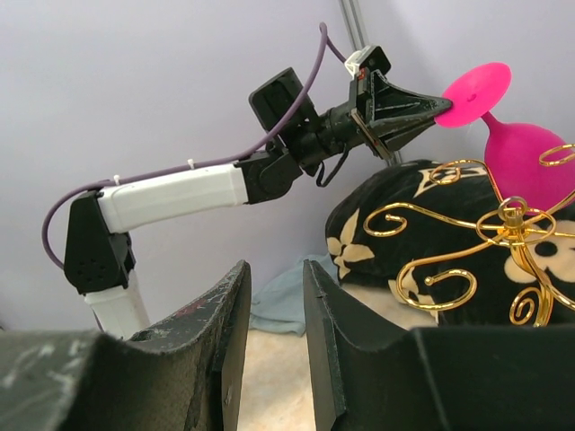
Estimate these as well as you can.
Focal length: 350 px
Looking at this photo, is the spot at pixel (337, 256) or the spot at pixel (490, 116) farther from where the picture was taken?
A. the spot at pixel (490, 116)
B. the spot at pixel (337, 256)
B
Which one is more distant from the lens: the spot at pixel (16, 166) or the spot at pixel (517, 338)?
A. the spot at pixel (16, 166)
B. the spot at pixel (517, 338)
A
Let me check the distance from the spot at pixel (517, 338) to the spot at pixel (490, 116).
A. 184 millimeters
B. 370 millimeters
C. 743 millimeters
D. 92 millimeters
B
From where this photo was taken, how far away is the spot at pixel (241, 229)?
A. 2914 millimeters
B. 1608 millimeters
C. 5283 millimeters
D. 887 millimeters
D
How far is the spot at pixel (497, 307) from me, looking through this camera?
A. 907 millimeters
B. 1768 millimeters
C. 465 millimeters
C
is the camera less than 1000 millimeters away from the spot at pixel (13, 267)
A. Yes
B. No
A
